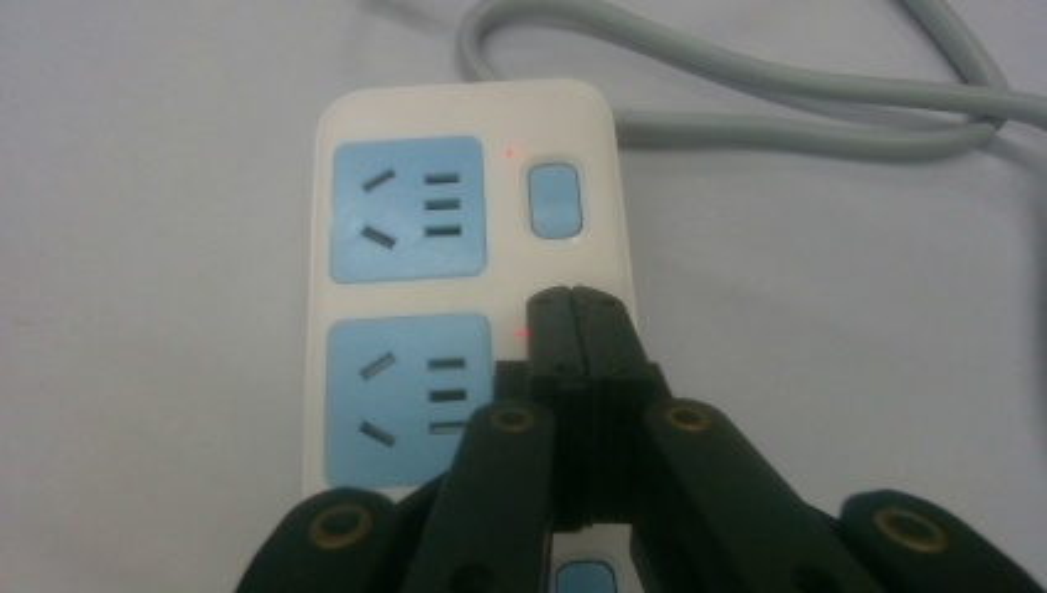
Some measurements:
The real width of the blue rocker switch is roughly 1 cm.
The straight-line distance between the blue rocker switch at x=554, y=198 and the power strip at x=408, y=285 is 4 cm.
